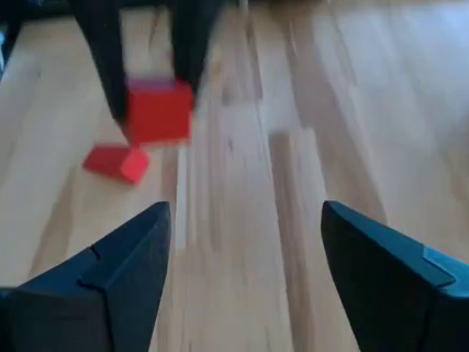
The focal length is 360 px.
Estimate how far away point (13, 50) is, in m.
0.462
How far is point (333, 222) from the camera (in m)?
0.095
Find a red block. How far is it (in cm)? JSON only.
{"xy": [115, 161], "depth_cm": 32.5}
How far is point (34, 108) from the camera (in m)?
0.401
